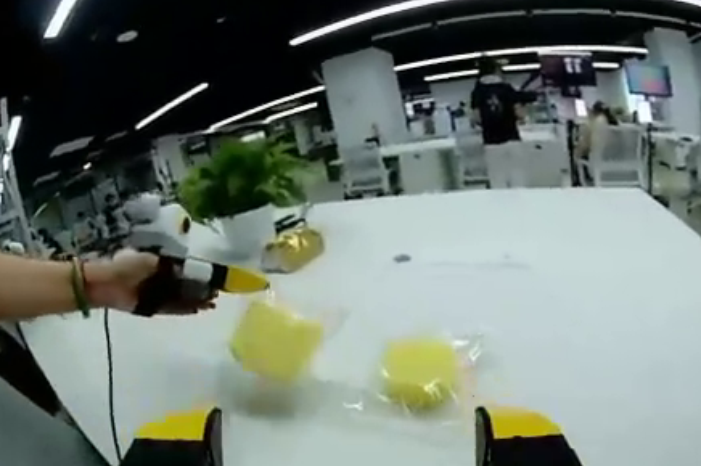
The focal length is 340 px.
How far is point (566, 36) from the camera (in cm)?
407.3
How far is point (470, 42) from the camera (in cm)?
466.8
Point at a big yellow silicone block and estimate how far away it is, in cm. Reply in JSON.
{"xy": [275, 341], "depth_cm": 36.0}
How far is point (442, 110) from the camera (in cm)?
512.5
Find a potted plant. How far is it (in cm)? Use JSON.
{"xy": [233, 192], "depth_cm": 80.3}
